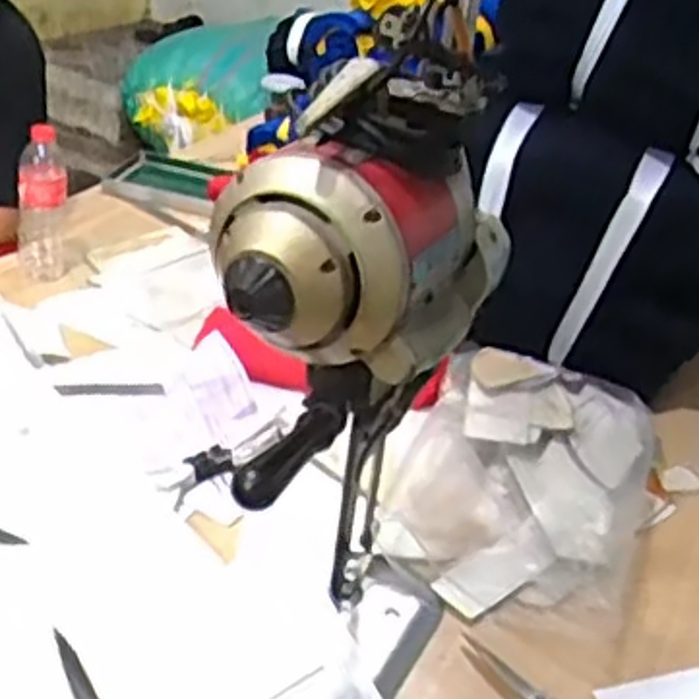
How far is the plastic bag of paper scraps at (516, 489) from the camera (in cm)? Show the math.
Edge pixels: (553, 365), (469, 619)
Real size ≈ 29.7 cm
Size in pixels = √((553 - 469)² + (619 - 365)²) = 268 px
Focal length ≈ 1090 px
Depth = focal length · real size / size in pixels = 1090 · 29.7 / 268 = 120.8 cm
